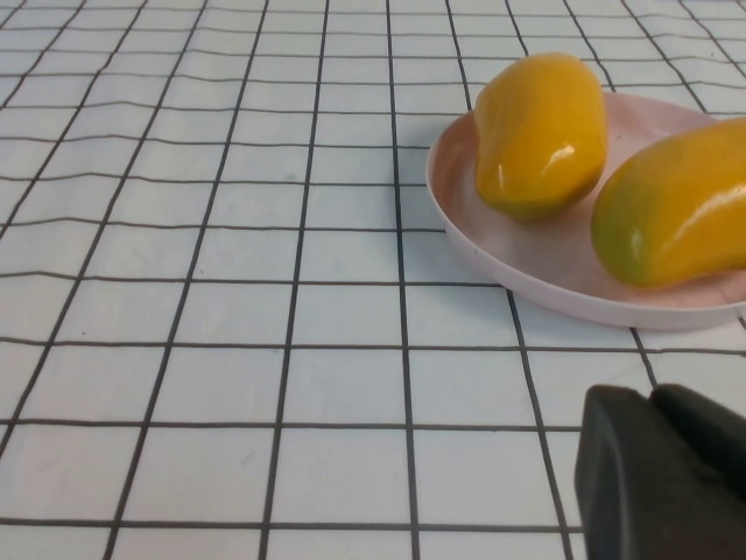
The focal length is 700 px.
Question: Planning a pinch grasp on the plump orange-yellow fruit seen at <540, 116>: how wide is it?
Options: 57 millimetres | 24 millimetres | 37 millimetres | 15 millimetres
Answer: 57 millimetres

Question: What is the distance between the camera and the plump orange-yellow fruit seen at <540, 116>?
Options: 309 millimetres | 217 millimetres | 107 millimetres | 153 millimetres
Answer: 309 millimetres

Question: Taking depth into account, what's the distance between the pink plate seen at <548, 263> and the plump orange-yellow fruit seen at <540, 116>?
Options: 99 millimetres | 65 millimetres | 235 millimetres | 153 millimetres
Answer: 65 millimetres

